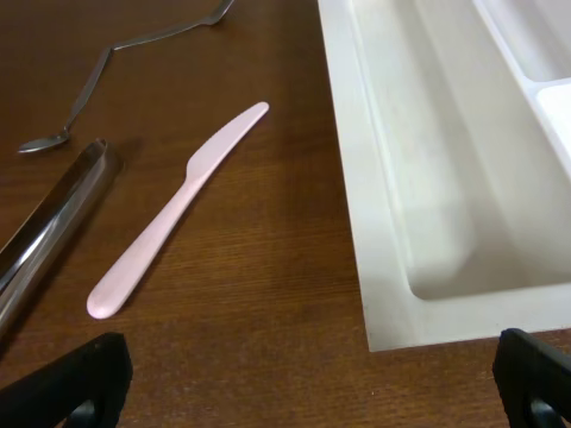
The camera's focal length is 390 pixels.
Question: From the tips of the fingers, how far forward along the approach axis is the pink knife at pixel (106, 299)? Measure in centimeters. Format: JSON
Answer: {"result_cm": 10.1}

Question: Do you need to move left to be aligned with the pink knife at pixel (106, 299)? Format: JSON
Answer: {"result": true}

